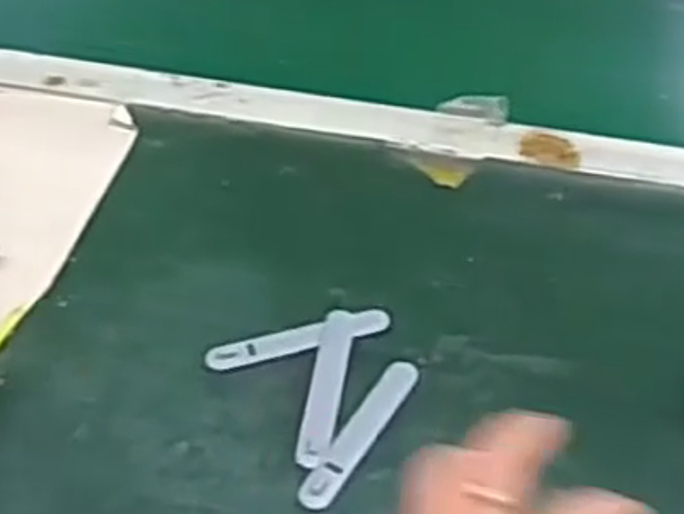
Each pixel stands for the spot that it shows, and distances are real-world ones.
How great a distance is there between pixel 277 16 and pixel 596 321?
1.602 metres

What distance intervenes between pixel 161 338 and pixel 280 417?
3.28 inches

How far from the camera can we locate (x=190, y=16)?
2172 mm

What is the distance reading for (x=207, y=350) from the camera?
56.4 cm

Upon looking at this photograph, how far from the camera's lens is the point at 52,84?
2.374 ft

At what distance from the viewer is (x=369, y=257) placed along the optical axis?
62.3cm

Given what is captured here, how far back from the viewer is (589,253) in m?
0.632

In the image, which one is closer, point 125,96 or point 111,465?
point 111,465

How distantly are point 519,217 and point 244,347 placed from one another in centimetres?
18.7

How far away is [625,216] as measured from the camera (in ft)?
2.144

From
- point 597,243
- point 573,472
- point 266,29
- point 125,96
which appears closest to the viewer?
point 573,472

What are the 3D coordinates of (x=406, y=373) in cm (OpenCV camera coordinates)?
(3.2, 5.8, 55.8)

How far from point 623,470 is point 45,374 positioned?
0.284 m

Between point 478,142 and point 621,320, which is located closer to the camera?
point 621,320

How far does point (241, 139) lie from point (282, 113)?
0.125 feet

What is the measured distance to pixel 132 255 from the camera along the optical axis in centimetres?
62.0

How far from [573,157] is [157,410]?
0.305 meters

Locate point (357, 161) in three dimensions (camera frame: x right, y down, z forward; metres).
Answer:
(0.009, -0.058, 0.675)

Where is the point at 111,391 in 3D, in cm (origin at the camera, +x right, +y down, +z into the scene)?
(-11.3, 6.6, 55.0)

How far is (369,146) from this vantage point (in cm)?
68.6

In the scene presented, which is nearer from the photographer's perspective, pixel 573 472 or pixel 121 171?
pixel 573 472

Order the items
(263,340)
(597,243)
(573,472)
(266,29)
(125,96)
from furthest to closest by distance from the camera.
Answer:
(266,29)
(125,96)
(597,243)
(263,340)
(573,472)

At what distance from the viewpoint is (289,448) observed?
52.3cm
